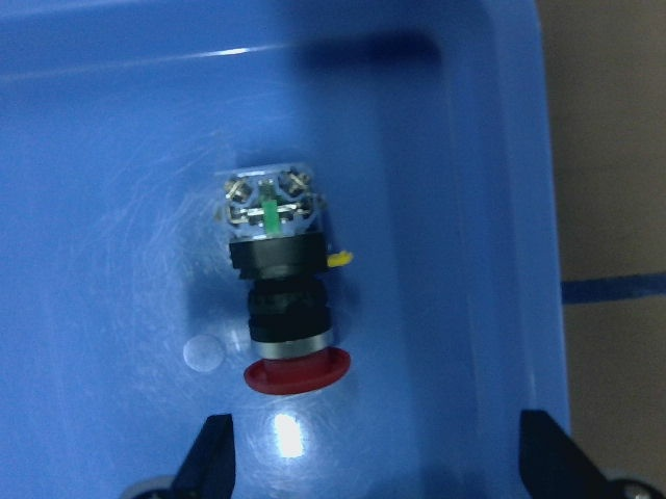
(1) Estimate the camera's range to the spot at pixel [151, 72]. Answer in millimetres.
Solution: 177 mm
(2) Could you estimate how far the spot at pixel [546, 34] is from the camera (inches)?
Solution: 7.2 in
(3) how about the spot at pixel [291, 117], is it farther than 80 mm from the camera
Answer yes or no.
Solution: yes
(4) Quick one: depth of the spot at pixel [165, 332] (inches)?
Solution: 7.5 in
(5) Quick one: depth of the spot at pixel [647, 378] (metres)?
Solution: 0.207 m
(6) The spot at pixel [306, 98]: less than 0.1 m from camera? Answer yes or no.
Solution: no
